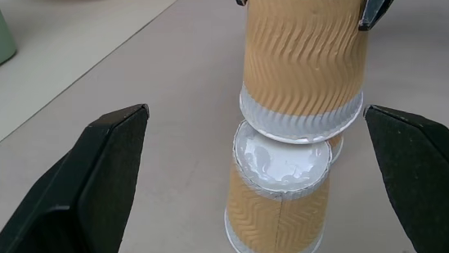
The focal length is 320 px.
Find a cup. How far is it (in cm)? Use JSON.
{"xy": [306, 47], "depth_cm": 12.6}
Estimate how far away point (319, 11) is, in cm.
11.6
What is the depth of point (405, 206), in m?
0.081
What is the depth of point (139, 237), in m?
0.219
